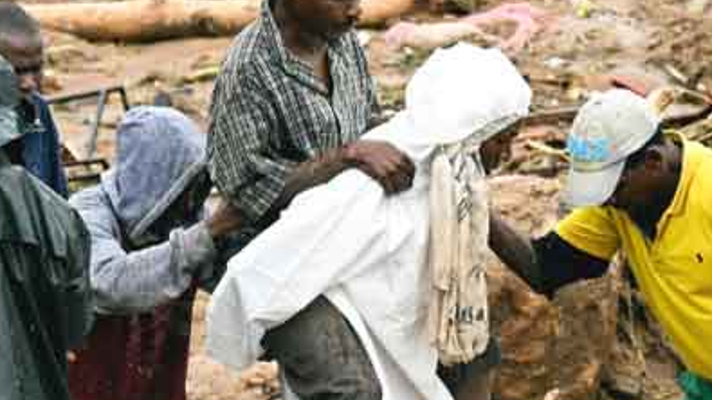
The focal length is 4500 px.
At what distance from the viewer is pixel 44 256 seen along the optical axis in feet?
29.5

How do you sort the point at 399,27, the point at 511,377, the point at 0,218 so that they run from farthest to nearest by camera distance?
the point at 399,27, the point at 511,377, the point at 0,218

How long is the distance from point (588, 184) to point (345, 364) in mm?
740

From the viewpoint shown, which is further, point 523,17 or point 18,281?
point 523,17

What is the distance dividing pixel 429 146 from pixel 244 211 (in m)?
0.47

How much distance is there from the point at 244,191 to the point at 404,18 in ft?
54.9

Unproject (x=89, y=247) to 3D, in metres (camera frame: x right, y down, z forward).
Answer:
(-0.55, 0.10, 9.21)

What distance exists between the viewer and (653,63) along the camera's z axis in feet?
77.1

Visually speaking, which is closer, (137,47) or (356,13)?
(356,13)

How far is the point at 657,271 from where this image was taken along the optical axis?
32.7ft

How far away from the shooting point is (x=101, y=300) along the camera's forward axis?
9868mm

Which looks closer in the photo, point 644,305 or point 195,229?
point 195,229

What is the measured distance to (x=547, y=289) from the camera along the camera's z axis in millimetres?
10469

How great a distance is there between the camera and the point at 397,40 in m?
24.9

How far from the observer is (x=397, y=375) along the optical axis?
962 cm

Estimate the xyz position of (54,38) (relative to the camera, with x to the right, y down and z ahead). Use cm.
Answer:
(-176, -94, 2631)

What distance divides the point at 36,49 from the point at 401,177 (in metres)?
1.71

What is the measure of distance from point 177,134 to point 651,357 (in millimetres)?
7601

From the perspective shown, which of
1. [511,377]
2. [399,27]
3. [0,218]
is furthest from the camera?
[399,27]

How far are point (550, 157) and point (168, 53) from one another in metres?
6.79

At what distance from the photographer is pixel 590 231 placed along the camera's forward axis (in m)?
10.3

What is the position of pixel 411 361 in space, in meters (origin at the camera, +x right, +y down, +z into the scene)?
(0.12, 0.34, 9.58)

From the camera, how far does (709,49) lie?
23.1m
